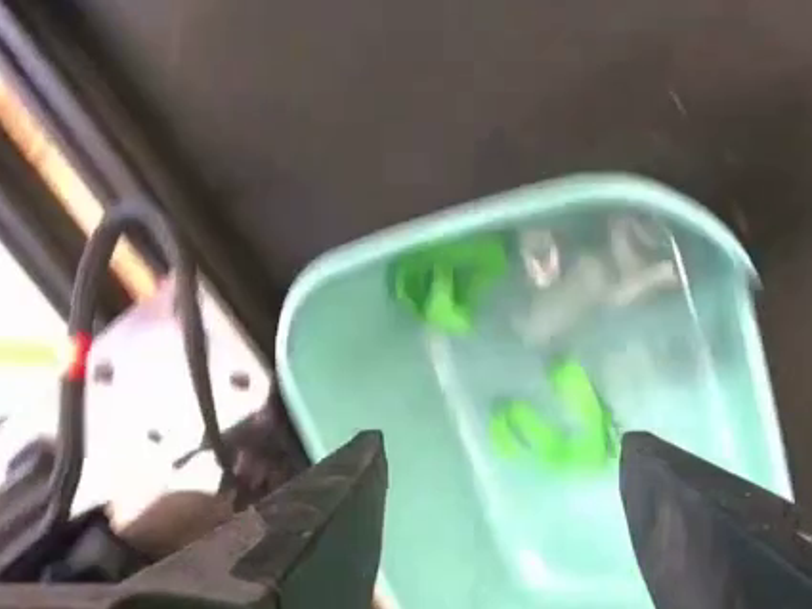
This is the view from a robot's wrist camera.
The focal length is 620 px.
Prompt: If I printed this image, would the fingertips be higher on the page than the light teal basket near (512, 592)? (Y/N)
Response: Y

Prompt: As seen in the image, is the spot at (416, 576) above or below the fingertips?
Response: below

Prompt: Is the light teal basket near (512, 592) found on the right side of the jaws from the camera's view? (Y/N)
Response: Y

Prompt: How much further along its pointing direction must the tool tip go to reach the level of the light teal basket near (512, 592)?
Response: approx. 2.7 in

